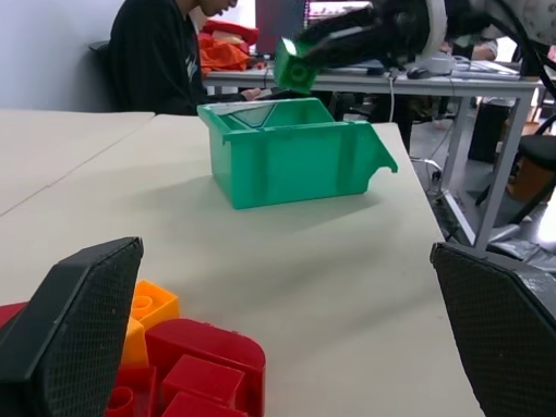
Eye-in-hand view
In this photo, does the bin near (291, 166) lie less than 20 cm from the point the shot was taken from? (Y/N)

N

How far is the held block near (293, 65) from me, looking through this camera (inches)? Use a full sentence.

In camera coordinates, the held block near (293, 65) has a depth of 14 in.

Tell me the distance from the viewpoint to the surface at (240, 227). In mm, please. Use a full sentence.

Seen from the camera, the surface at (240, 227) lies at a depth of 372 mm.

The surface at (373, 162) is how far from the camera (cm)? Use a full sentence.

Along the camera's viewing axis, the surface at (373, 162) is 43 cm out.

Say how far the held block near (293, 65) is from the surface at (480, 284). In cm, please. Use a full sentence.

A straight line from the held block near (293, 65) to the surface at (480, 284) would be 31 cm long.

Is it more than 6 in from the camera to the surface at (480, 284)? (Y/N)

N

